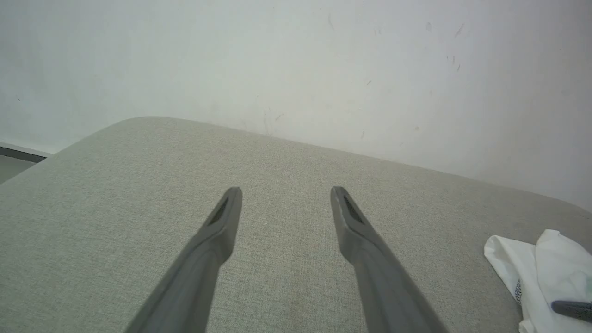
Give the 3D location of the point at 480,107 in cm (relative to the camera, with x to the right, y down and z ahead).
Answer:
(43.8, -12.4, 52.5)

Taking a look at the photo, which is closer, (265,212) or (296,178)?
(265,212)

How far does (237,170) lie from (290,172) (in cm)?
7.8

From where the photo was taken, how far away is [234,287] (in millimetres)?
193

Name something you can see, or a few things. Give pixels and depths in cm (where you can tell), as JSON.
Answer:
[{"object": "pale wall", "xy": [296, 60], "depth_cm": 51.7}, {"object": "garment", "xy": [522, 258]}]

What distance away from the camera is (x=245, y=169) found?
0.332 meters

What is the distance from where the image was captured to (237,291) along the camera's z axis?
0.627 feet

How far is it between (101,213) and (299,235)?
207mm

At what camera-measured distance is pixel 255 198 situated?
0.282m

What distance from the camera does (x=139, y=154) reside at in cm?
32.9

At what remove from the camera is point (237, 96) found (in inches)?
22.92

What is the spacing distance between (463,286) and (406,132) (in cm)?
42.8

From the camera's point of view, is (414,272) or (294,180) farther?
(294,180)

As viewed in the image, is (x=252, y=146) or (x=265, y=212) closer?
(x=265, y=212)

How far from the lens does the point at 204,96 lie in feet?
1.944

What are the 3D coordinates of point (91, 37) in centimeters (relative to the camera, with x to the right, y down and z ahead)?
(-50.6, -30.6, 53.7)

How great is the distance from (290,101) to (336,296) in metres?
0.463

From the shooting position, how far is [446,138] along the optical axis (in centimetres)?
57.5
